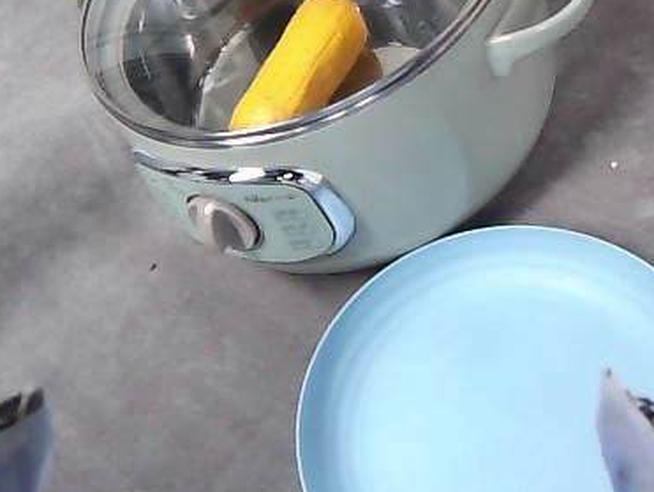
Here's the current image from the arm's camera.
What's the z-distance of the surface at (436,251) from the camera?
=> The depth is 42.3cm.
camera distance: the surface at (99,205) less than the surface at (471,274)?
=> No.
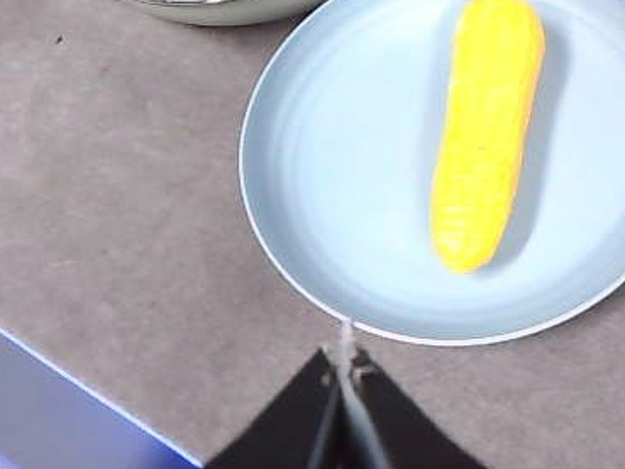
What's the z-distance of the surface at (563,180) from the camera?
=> The depth is 33.3cm.
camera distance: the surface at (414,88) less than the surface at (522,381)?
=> No.
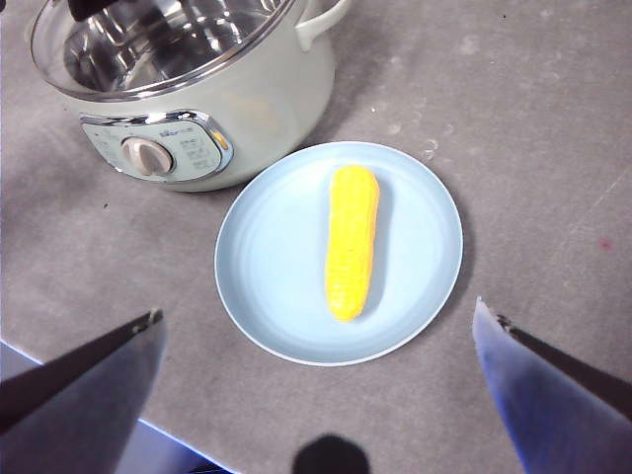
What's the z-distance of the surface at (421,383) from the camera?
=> The depth is 31.2cm.
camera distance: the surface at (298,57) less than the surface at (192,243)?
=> Yes.
